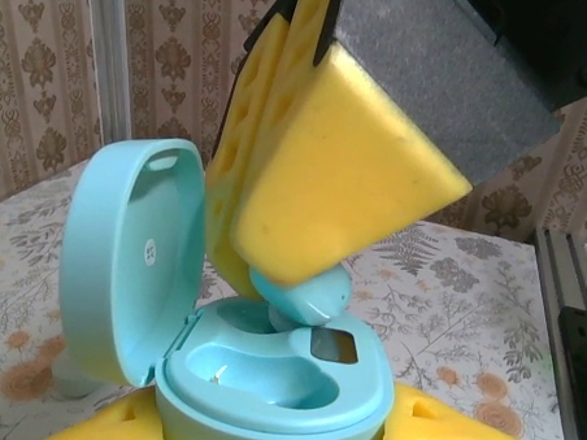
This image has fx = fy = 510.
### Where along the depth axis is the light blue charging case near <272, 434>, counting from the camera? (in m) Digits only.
0.066

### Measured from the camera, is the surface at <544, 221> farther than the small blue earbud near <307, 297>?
Yep.

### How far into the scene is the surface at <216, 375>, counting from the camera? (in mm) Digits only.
83

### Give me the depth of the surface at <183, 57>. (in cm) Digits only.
83.7

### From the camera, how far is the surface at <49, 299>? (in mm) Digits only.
509

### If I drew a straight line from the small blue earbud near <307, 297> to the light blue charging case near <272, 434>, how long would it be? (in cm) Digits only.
3.2

